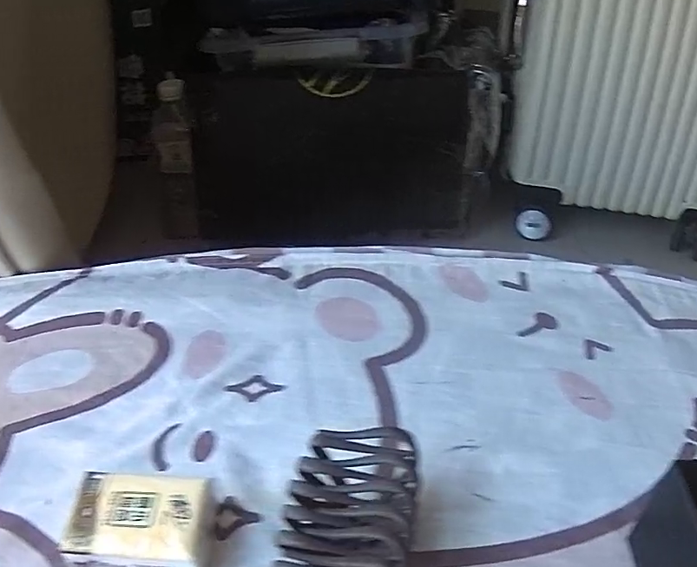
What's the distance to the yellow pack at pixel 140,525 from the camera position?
It's roughly 295 mm from the lens.
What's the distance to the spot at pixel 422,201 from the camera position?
It's roughly 845 mm from the lens.
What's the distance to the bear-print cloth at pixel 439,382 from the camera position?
It's roughly 424 mm from the lens.
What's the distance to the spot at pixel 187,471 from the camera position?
It's roughly 354 mm from the lens.
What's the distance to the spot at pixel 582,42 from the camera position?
It's roughly 773 mm from the lens.
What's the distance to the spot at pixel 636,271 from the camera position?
It's roughly 539 mm from the lens.
